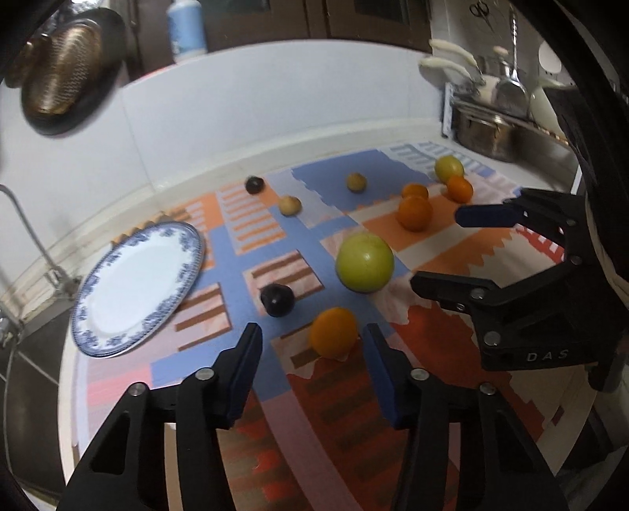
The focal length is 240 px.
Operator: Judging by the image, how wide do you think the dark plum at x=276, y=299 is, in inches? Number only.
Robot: 1.0
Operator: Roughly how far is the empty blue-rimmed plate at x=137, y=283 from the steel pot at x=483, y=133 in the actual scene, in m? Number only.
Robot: 0.719
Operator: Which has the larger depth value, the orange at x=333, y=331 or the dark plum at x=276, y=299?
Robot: dark plum
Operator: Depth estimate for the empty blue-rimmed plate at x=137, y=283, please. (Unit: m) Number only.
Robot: 0.236
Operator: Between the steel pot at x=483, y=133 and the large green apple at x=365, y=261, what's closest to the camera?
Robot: large green apple
